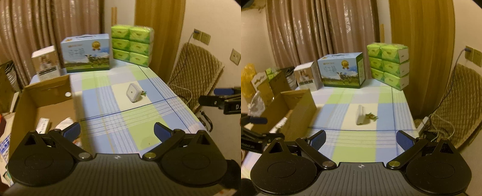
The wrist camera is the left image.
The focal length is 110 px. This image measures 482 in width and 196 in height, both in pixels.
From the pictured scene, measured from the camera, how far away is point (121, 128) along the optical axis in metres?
0.386

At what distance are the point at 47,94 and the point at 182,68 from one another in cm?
100.8

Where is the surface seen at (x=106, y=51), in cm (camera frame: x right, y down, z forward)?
(-6.2, -24.6, 58.9)

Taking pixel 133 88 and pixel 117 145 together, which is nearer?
pixel 117 145

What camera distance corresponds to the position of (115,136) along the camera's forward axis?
0.360 metres

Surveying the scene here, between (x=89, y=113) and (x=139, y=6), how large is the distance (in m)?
0.725

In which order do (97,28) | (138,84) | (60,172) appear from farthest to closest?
1. (97,28)
2. (138,84)
3. (60,172)

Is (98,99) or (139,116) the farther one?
(98,99)

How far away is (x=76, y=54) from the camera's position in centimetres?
57.3

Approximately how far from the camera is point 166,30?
753 mm

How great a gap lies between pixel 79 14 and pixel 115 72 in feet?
3.467

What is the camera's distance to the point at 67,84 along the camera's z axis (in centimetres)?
42.2

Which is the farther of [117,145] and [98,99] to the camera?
[98,99]

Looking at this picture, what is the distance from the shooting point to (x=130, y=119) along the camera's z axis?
41.6cm

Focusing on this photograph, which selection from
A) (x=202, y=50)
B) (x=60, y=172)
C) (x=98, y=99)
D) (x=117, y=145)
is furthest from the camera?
(x=202, y=50)

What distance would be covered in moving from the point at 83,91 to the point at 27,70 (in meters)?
1.355

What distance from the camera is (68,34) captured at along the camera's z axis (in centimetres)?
118.7

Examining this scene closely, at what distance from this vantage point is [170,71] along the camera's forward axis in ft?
3.524

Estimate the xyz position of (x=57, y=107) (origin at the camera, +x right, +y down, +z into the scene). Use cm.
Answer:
(-26.4, 5.2, 44.0)

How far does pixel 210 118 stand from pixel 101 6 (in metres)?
1.722

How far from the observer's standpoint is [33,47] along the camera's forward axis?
108.7cm

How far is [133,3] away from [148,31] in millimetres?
273

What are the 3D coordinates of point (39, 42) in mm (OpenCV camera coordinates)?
(-1009, -689, 1071)
